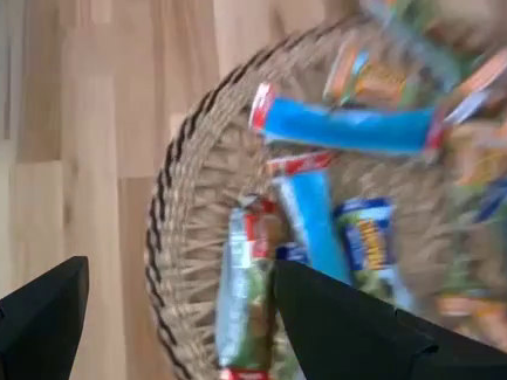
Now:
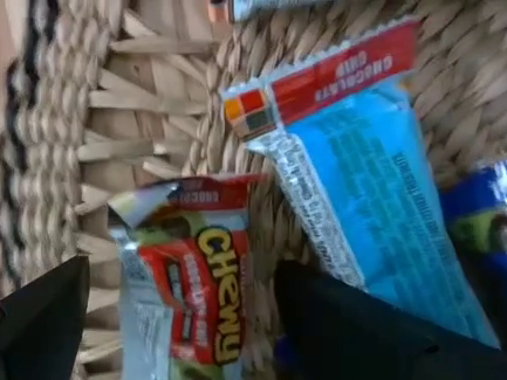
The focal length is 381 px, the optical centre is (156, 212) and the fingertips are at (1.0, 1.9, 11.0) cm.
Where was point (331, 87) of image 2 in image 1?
[303, 166]
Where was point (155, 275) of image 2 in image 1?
[247, 227]
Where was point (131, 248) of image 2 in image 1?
[239, 216]
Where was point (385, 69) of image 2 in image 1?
[321, 165]
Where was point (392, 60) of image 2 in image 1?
[323, 163]
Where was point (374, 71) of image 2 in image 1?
[317, 165]
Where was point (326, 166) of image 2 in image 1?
[298, 193]
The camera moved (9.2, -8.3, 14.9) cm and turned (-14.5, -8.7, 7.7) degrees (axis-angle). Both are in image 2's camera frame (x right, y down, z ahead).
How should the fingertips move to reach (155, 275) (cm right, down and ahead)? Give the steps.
Match in image 1: (247, 227)
Lens distortion: small
With the camera's turn undone = (247, 227) rotated by (14.5, 8.7, -7.7) degrees = (309, 110)
Parallax in y = 110 − 275 = -165 px
Pixels from centre = 110 − 212 = -102 px
Depth = (focal length × move down − pixels from centre × move ahead) ÷ parallax = (381 × (-8.3) − (-102) × 14.9) ÷ (-165) = (-3162.3 − (-1519.8)) ÷ (-165) = -1642.5 ÷ (-165) = 10.0 cm
Right of the camera = (x − centre x) × depth ÷ focal length = (155 − 156) × 10.0 ÷ 381 = 0.0 cm
Down from the camera = (y − centre y) × depth ÷ focal length = (275 − 212) × 10.0 ÷ 381 = 1.7 cm
Offset = (right, down, depth) − fingertips = (0.0, 1.7, 10.0) − (1.0, 1.9, 11.0) = (-1.0, -0.2, -1.0) cm
Would the fingertips close on that exact spot? yes
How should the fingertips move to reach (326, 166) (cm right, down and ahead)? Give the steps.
Match in image 1: (298, 193)
Lens distortion: small
With the camera's turn undone = (298, 193) rotated by (14.5, 8.7, -7.7) degrees = (367, 62)
Parallax in y = 62 − 166 = -104 px
Pixels from centre = 62 − 212 = -150 px
Depth = (focal length × move down − pixels from centre × move ahead) ÷ parallax = (381 × (-8.3) − (-150) × 14.9) ÷ (-104) = (-3162.3 − (-2235)) ÷ (-104) = -927.3 ÷ (-104) = 8.9 cm
Right of the camera = (x − centre x) × depth ÷ focal length = (326 − 156) × 8.9 ÷ 381 = 4.0 cm
Down from the camera = (y − centre y) × depth ÷ focal length = (166 − 212) × 8.9 ÷ 381 = -1.1 cm
Offset = (right, down, depth) − fingertips = (4.0, -1.1, 8.9) − (1.0, 1.9, 11.0) = (3.0, -3.0, -2.1) cm
Would the fingertips close on that exact spot? no
